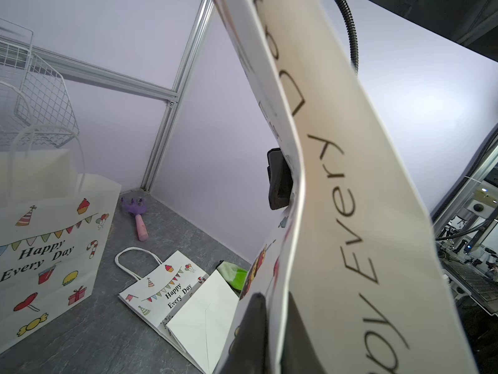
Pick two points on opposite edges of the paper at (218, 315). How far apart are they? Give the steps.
Real span ≈ 19.4 cm
Edge pixels: (187, 351), (236, 295)
Span in pixels = √((236 - 187)² + (351 - 295)²) = 74 px
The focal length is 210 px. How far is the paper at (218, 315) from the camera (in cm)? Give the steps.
Distance = focal length · real span / span in pixels = 210 · 19.4 / 74 = 55.1 cm
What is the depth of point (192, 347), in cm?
46.9
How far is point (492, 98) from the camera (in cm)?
61.3
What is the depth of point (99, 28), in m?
0.50
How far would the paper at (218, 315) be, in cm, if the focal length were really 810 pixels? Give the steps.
Distance = focal length · real span / span in pixels = 810 · 19.4 / 74 = 212.4 cm
